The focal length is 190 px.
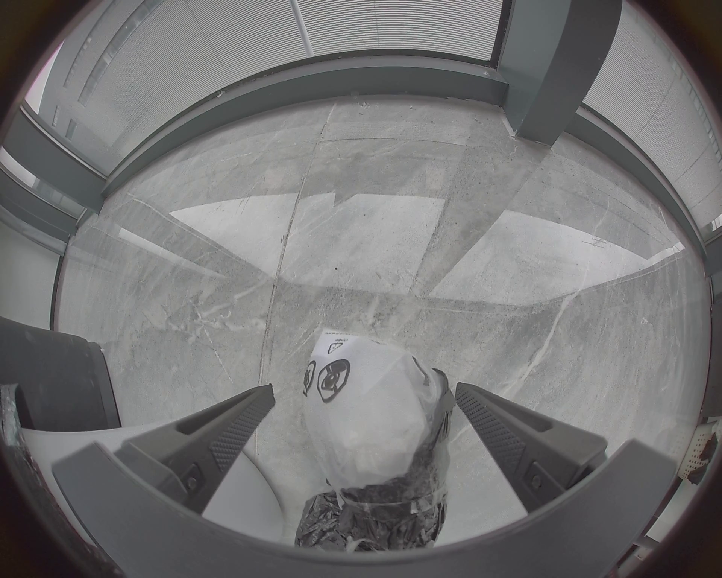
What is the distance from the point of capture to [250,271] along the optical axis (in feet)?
0.954

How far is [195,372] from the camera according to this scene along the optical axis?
0.874 ft

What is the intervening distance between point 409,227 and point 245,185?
1.139 feet

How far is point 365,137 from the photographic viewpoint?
1.063 ft

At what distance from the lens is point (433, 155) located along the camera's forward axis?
0.291 metres

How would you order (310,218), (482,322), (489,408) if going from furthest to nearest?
(310,218), (482,322), (489,408)

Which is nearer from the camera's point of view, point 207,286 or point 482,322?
point 482,322

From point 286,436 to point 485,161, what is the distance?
1.810 feet

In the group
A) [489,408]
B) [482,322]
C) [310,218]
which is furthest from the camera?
[310,218]

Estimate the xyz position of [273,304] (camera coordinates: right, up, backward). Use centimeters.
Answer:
(-12.8, -2.1, -27.2)

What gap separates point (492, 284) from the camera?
0.759ft

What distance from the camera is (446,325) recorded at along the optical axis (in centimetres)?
23.1

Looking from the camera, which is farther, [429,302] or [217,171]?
[217,171]

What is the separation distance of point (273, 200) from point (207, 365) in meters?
0.315

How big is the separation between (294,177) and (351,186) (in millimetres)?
119

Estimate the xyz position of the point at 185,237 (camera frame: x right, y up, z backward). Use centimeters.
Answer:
(-39.9, 11.8, -34.2)

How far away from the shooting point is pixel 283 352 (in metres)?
0.254

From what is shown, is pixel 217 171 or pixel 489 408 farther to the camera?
pixel 217 171

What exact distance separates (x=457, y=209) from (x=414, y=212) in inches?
2.64

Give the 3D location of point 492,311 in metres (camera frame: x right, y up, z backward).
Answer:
(0.174, -0.028, -0.224)

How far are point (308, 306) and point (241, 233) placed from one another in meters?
0.198

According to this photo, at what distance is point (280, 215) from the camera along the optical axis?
0.308 meters

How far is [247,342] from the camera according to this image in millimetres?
265
